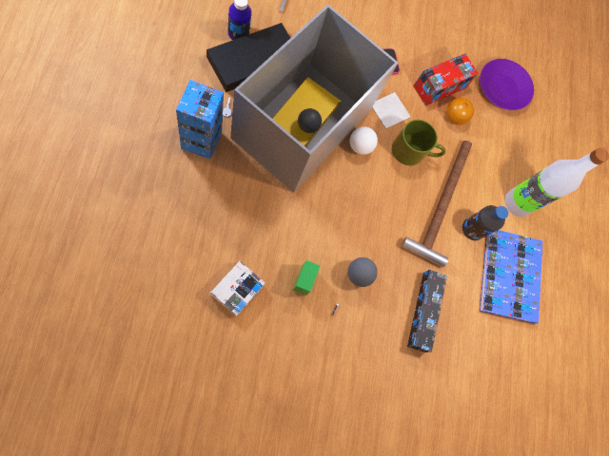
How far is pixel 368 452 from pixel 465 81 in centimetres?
92.5

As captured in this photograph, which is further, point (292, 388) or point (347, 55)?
point (347, 55)

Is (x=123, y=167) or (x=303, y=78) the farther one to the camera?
(x=303, y=78)

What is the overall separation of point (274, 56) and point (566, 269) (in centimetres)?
87.7

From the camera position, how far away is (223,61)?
1263mm

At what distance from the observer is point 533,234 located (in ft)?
4.312

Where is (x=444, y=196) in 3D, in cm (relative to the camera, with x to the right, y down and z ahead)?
(34.2, -7.8, 127.5)

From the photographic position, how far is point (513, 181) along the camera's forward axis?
4.419 ft

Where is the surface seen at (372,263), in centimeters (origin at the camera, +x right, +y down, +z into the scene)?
(15.1, 7.9, 115.8)

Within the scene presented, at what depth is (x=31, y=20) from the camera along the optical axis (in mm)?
1244

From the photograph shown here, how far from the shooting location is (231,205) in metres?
1.201

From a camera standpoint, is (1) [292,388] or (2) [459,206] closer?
(1) [292,388]

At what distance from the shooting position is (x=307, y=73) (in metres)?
1.329

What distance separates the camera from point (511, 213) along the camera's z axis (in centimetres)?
132.0

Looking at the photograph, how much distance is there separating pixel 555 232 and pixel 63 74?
125.8cm

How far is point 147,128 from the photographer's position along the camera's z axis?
1.218 metres

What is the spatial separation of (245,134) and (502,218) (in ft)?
1.968
